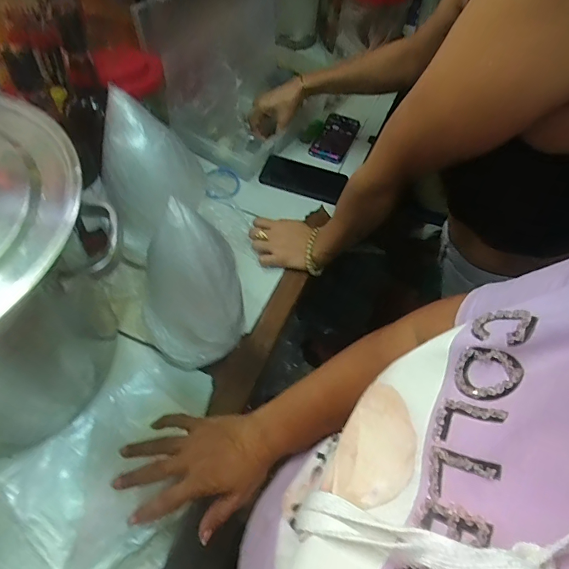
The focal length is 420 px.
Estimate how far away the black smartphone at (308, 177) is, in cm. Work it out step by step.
Opposite edges: (262, 167), (342, 191)
Physical size parallel to the image plane ≈ 16.2 cm
Apparent size = √((342 − 262)² + (191 − 167)²) = 84 px
Distance = focal length × physical size / apparent size = 420 × 16.2 / 84 = 81.0 cm
